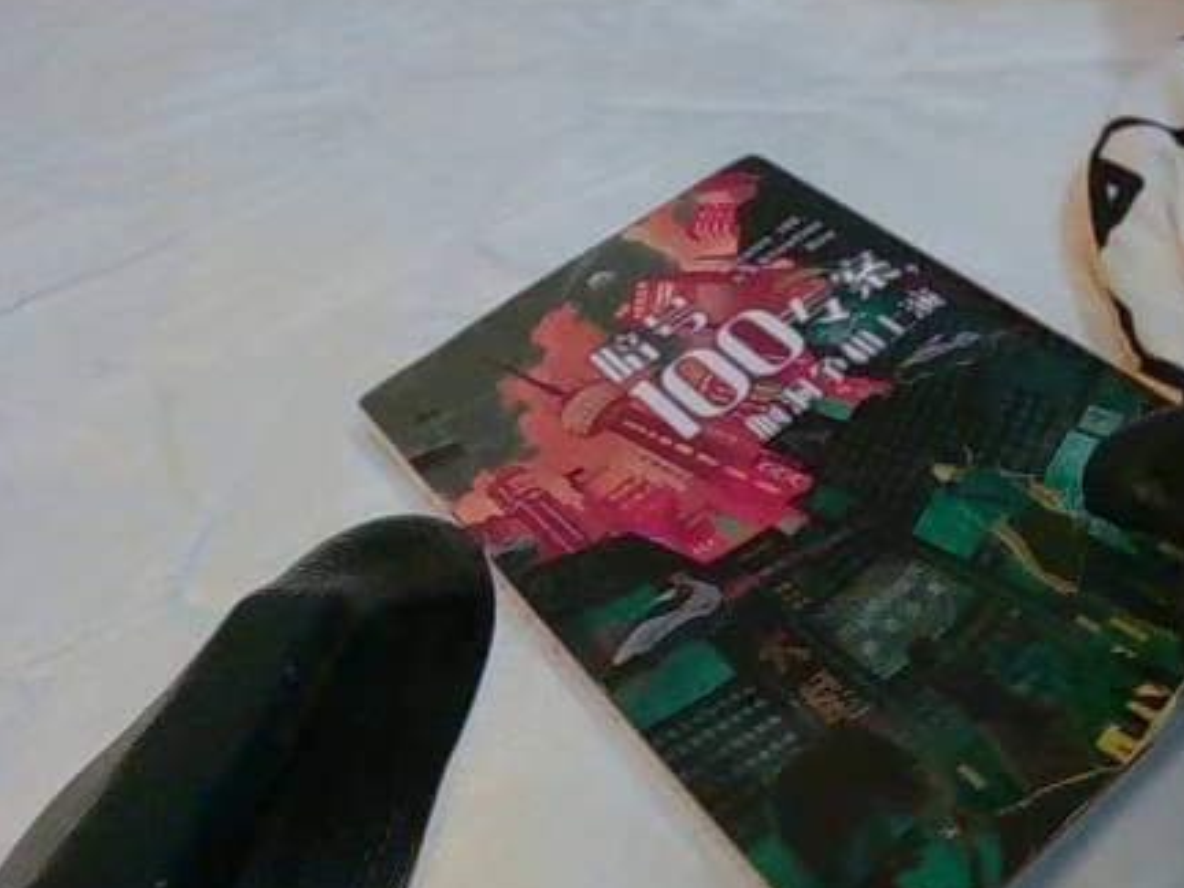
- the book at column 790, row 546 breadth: 5.6 inches
